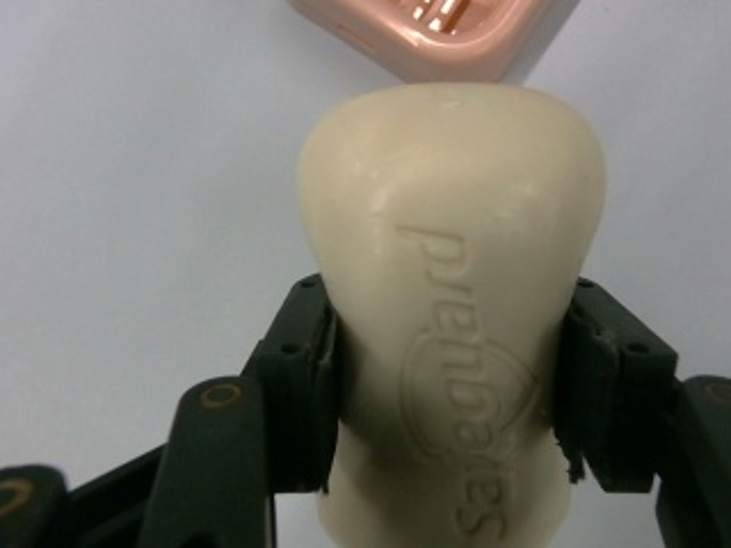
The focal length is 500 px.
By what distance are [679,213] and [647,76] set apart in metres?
0.046

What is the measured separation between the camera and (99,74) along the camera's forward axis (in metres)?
0.182

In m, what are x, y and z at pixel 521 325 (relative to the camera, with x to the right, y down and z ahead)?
(0.025, 0.008, 0.077)

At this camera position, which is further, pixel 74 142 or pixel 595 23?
pixel 74 142

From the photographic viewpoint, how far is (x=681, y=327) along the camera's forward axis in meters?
0.162

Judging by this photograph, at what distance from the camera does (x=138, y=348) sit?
7.52 inches

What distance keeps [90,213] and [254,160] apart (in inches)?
2.56

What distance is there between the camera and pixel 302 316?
8.5cm

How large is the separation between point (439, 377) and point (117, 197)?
0.154 metres

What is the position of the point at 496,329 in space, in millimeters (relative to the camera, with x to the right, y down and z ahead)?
(21, 9, 76)

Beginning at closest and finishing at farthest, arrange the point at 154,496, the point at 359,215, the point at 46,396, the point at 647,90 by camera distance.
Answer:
1. the point at 154,496
2. the point at 359,215
3. the point at 647,90
4. the point at 46,396

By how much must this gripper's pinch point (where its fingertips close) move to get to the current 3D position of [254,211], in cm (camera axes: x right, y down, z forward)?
(-5.7, -3.0, 6.6)

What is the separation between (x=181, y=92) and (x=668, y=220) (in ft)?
0.565

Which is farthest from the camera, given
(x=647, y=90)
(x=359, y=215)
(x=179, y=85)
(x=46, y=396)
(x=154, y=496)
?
(x=46, y=396)

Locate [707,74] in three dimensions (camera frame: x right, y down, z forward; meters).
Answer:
(0.110, -0.065, 0.151)

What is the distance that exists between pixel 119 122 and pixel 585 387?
0.580 feet

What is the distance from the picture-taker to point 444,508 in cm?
8.3

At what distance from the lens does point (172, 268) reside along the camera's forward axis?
7.30 inches

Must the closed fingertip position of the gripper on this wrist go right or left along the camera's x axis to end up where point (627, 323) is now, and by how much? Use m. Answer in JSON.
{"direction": "right", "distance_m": 0.024}

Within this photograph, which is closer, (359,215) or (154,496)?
(154,496)

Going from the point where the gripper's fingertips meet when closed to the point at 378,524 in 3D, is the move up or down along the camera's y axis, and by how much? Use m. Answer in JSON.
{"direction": "down", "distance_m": 0.037}

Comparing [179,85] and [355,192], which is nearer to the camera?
[355,192]

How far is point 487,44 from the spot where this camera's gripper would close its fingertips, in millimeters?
78

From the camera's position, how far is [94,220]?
0.617 ft

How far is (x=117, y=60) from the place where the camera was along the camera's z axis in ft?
0.592

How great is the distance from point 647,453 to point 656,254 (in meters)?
0.111

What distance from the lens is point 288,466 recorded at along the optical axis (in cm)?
7.5
